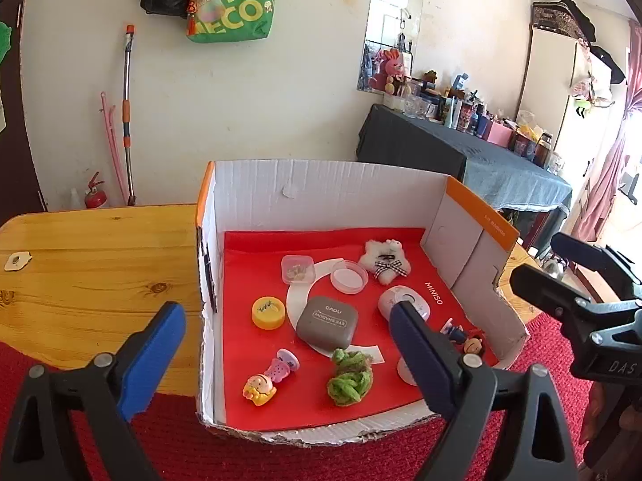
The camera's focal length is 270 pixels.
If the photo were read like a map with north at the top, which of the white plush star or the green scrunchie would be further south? the green scrunchie
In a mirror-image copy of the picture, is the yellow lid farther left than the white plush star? no
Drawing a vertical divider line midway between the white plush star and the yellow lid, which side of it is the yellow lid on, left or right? left
